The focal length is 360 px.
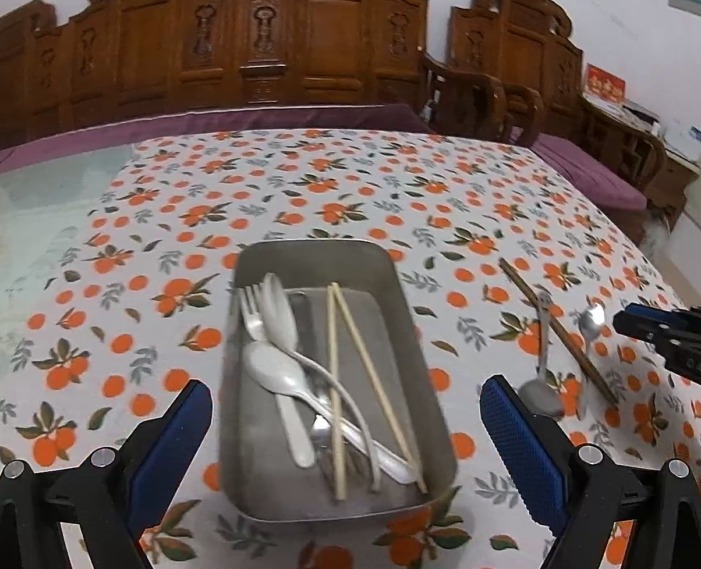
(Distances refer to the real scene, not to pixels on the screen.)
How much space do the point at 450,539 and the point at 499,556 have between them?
37 millimetres

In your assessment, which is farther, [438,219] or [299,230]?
[438,219]

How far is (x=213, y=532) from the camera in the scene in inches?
6.49

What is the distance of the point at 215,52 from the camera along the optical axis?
100.5cm

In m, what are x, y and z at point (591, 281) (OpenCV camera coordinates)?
(0.307, -0.003, 0.382)

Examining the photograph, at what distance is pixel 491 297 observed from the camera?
341mm

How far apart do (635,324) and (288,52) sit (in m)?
1.278

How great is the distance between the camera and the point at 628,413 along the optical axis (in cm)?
24.3

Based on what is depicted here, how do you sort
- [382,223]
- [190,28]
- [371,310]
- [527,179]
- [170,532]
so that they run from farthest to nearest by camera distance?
[190,28], [527,179], [382,223], [371,310], [170,532]

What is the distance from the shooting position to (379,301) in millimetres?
313

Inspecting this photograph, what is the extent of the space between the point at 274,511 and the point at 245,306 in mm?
157

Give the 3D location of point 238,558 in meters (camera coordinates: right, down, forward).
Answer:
(-0.065, 0.159, 0.155)

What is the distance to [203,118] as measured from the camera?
3.272 ft

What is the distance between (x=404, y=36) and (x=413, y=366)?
130.6 cm

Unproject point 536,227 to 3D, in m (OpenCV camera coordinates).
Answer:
(0.266, -0.081, 0.460)

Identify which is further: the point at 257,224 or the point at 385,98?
the point at 385,98

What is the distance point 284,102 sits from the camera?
1.141m

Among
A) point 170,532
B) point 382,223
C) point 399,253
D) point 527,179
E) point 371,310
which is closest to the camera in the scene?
point 170,532

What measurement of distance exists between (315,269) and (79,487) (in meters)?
0.263

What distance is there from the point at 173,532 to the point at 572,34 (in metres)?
1.968

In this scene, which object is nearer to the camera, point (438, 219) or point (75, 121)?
point (438, 219)

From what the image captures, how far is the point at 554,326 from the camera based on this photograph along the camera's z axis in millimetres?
314

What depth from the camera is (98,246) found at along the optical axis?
34.1 centimetres
